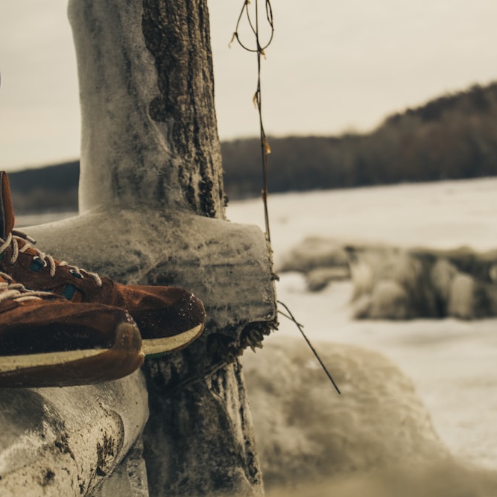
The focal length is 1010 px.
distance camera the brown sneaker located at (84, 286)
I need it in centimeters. 96.7 centimeters.
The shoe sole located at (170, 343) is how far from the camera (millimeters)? 948 millimeters.
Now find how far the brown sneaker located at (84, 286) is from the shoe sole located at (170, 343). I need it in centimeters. 10.0 centimeters.
